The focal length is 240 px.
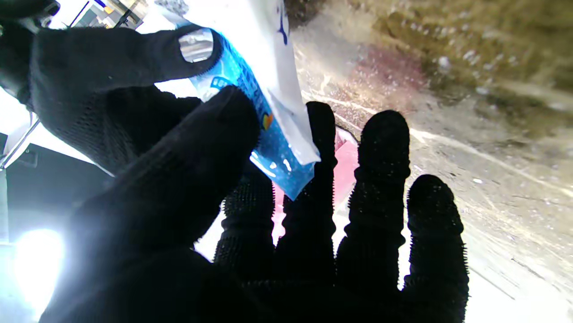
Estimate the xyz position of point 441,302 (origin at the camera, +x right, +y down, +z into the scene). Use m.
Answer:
(0.056, 0.050, 0.089)

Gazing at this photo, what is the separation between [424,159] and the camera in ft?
0.439

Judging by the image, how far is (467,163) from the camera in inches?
4.15

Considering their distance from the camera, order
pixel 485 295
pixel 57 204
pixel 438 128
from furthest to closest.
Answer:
pixel 57 204, pixel 485 295, pixel 438 128

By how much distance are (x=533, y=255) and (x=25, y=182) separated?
13.389ft

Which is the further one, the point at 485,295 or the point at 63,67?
the point at 485,295

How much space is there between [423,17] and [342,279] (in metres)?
0.089

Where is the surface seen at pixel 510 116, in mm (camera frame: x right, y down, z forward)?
(60, -13, 66)

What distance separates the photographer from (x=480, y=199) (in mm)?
129

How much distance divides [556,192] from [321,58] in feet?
0.330

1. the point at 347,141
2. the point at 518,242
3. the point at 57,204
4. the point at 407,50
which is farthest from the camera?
the point at 57,204

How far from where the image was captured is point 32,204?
8.702 feet

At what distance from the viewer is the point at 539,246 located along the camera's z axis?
129mm

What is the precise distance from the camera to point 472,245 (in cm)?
24.0

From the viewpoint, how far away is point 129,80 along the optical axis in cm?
10.5

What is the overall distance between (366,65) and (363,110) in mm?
43

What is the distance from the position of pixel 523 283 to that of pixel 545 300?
0.026 metres

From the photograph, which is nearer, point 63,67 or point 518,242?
point 63,67

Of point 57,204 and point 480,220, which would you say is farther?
point 57,204

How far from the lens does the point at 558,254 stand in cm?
12.0

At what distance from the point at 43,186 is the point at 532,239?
4.088 m

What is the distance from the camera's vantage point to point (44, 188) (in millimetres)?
2843

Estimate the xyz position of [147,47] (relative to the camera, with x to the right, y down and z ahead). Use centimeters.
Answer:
(-5.7, -4.7, 9.7)
